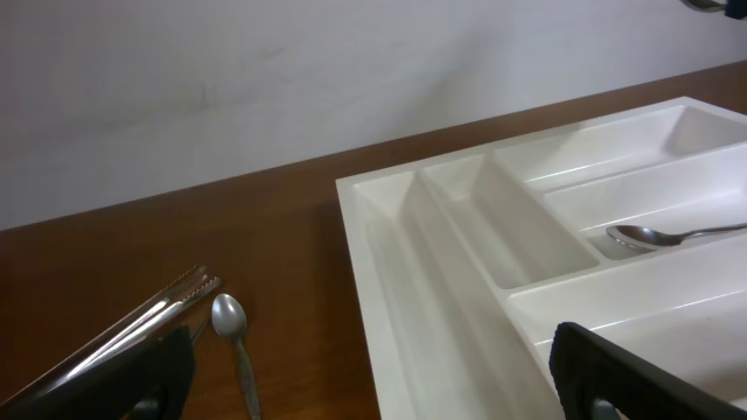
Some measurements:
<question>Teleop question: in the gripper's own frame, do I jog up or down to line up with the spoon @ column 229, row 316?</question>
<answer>Down</answer>
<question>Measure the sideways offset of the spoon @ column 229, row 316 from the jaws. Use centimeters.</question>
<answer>12.3 cm to the left</answer>
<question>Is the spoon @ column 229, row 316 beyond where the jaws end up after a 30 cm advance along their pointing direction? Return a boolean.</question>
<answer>False</answer>
